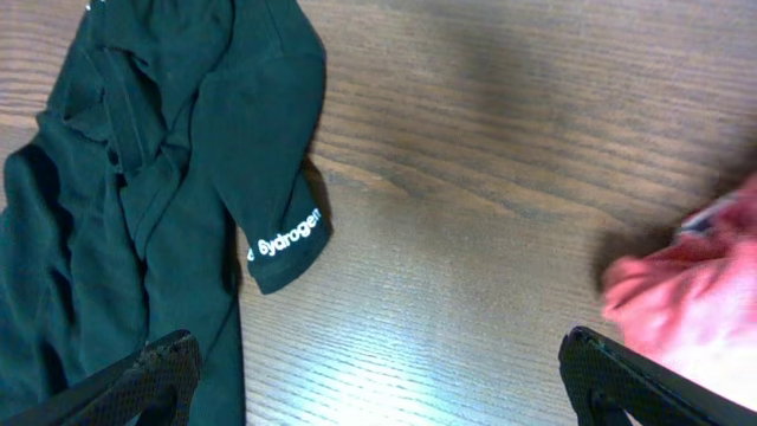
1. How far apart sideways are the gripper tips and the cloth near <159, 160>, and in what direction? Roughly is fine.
left 6 inches
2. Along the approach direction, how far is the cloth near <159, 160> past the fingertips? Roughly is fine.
7 inches
